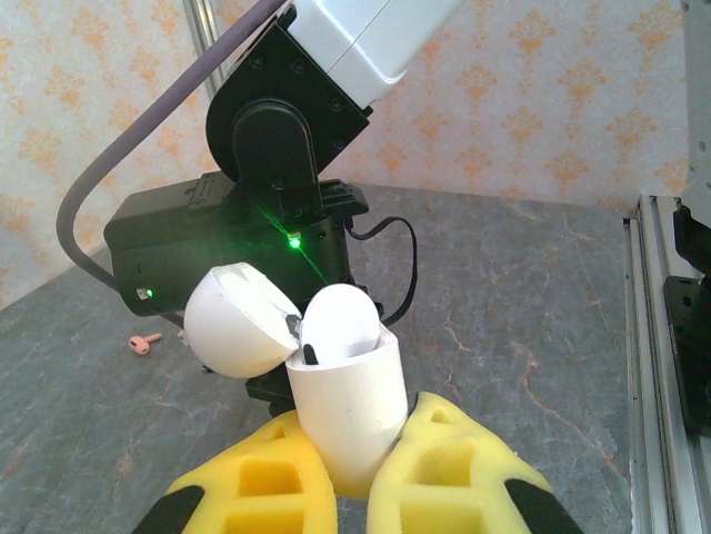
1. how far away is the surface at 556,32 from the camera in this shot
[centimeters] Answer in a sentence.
The depth at the surface at 556,32 is 57 centimetres.
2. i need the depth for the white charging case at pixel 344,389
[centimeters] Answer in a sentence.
The white charging case at pixel 344,389 has a depth from the camera of 7 centimetres.
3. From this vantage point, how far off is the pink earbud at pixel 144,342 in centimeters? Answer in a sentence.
The pink earbud at pixel 144,342 is at a depth of 46 centimetres.
